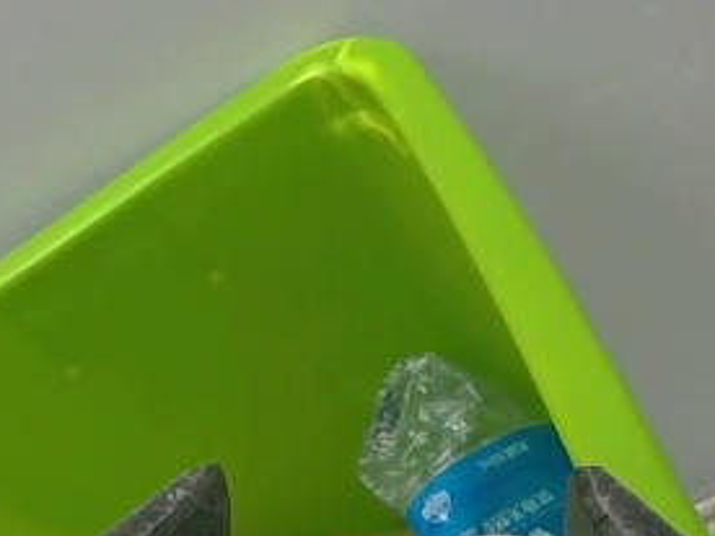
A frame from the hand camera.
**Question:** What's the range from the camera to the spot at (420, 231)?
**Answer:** about 15.6in

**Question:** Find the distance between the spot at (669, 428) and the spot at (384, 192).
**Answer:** about 10.1in

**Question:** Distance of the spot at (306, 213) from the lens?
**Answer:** about 15.8in

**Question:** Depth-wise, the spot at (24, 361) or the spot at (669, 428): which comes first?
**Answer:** the spot at (24, 361)

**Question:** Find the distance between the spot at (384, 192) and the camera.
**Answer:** about 15.5in

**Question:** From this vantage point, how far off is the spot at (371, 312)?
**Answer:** about 17.1in

